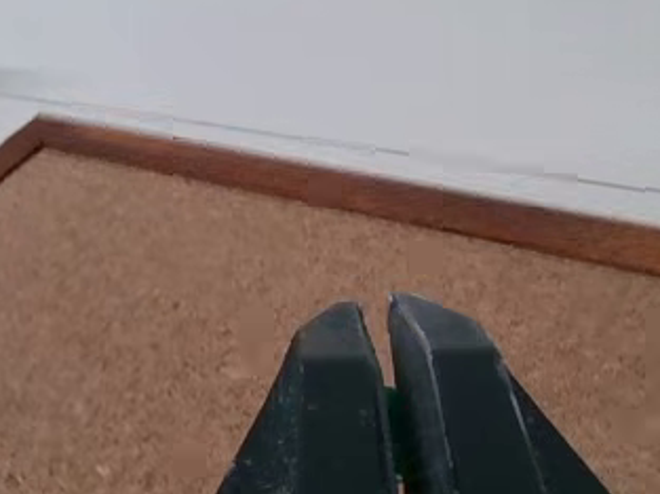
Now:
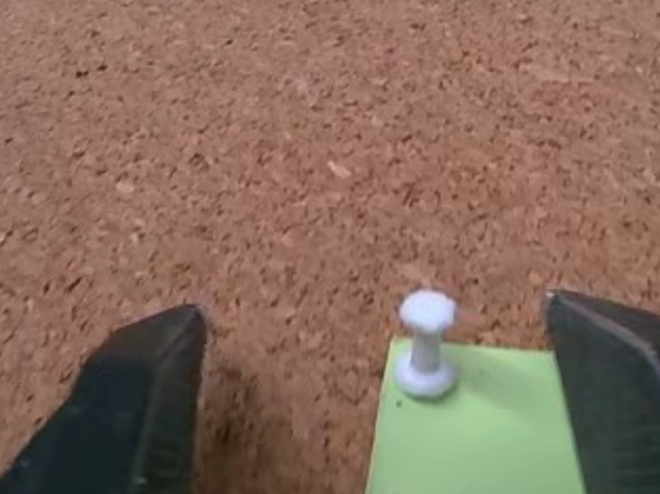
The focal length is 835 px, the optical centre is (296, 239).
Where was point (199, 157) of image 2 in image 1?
[12, 476]
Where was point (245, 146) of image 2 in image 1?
[42, 463]
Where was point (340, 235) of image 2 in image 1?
out of view
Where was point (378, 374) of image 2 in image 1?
out of view
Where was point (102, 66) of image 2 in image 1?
out of view
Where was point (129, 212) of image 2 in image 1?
out of view
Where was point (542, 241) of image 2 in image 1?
out of view
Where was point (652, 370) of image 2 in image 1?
on the gripper
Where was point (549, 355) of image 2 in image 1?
out of view
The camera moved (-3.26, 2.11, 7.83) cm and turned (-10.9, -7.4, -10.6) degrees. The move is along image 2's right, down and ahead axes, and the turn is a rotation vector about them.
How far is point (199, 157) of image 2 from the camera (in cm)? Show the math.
Same point in image 1: (12, 476)
Lens distortion: small
With the camera's turn undone = (12, 476) rotated by (10.9, 7.4, 10.6) degrees = (112, 264)
Parallax in y = 264 - 157 = 107 px
Pixels from centre = 264 - 239 = 25 px
Depth = (focal length * move down - pixels from centre * move ahead) / parallax = (835 * 2.11 - 25 * 7.83) / 107 = (1761.85 - 195.75) / 107 = 1566.1 / 107 = 14.6 cm
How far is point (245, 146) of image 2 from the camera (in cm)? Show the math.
Same point in image 1: (42, 463)
Lens distortion: small
With the camera's turn undone = (42, 463) rotated by (10.9, 7.4, 10.6) degrees = (141, 258)
Parallax in y = 258 - 146 = 112 px
Pixels from centre = 258 - 239 = 19 px
Depth = (focal length * move down - pixels from centre * move ahead) / parallax = (835 * 2.11 - 19 * 7.83) / 112 = (1761.85 - 148.77) / 112 = 1613.08 / 112 = 14.4 cm
